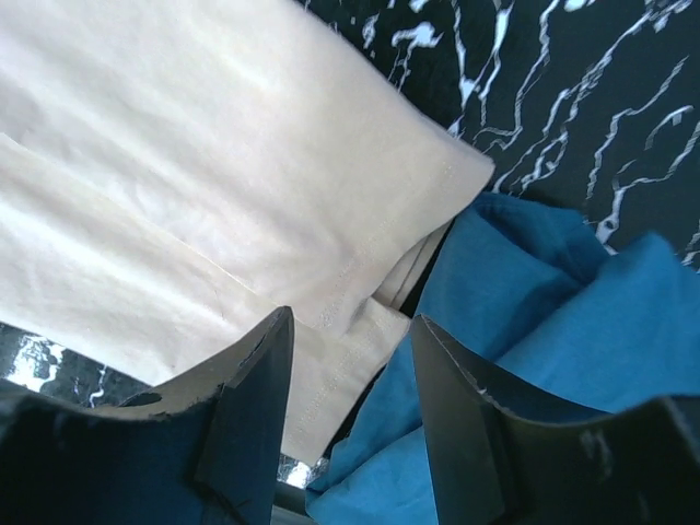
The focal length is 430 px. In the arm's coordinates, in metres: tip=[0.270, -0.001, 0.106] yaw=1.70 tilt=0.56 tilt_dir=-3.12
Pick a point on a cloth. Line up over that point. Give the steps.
Cloth: pixel (596, 327)
Where the gripper would land: (340, 251)
Gap right in the picture ≈ 0.109 m
Gap up in the picture ≈ -0.018 m
Picture right, in the arm's axes = (cos(yaw), sin(yaw)) = (cos(1.70), sin(1.70)) = (-0.129, 0.992)
Picture up, in the arm's axes = (-sin(yaw), cos(yaw)) = (-0.992, -0.129)
Move = gap right * picture right + gap up * picture up = 0.109 * (-0.129, 0.992) + (-0.018) * (-0.992, -0.129) = (0.004, 0.110) m
New position = tip + move = (0.270, -0.001) + (0.004, 0.110) = (0.274, 0.109) m
Distance to move = sqrt(0.004^2 + 0.110^2) = 0.110 m
Lined up already (within 0.02 m)? 0.110 >= 0.02, so no
